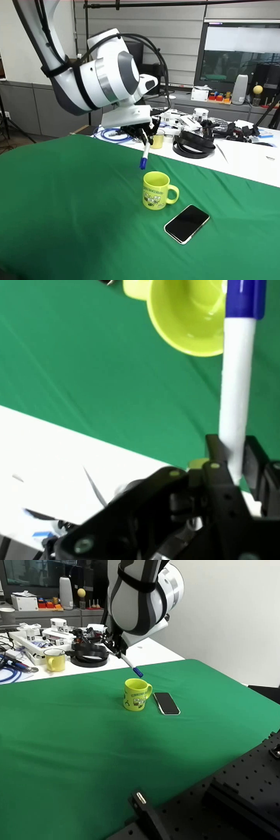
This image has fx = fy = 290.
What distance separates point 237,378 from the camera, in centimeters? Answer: 13.7
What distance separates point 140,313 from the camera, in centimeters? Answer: 34.1
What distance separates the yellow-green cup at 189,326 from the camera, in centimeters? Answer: 28.4
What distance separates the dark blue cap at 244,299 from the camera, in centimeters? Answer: 12.5
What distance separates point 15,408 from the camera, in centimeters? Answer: 56.9
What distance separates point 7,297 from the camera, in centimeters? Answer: 40.8
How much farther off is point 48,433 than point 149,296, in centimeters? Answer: 37.5
